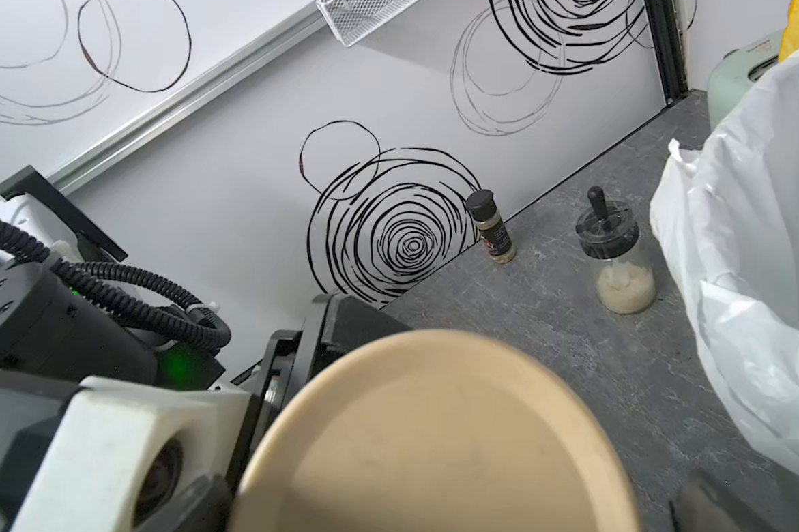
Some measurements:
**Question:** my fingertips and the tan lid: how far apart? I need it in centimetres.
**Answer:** The distance from the fingertips to the tan lid is 0.9 cm.

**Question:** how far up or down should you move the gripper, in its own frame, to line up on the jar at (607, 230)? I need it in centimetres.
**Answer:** The gripper's vertical error to the jar at (607, 230), expressed in its own frame, is 12.0 cm down.

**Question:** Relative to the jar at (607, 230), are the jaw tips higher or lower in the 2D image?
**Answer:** The jaw tips are lower in the 2D image.

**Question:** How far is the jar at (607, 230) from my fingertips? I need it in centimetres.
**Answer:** The jar at (607, 230) is located 41.1 cm from the end effector's fingertips.

